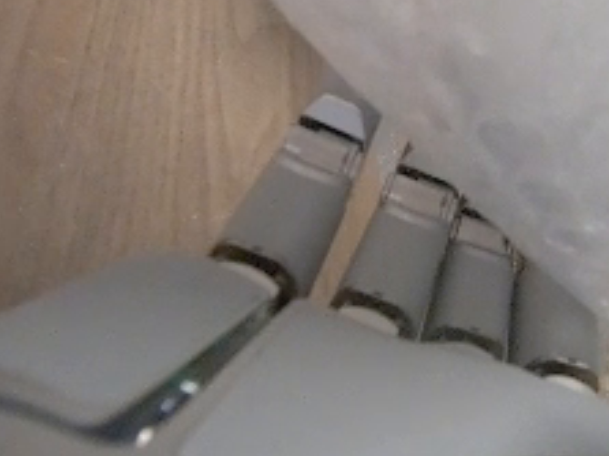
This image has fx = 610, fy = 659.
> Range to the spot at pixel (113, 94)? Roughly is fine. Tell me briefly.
Estimated at 21cm.
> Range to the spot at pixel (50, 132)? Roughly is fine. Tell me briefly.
Estimated at 19cm.
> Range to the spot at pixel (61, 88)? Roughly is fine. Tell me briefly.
Estimated at 20cm.
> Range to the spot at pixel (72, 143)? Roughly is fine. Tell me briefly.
Estimated at 19cm.
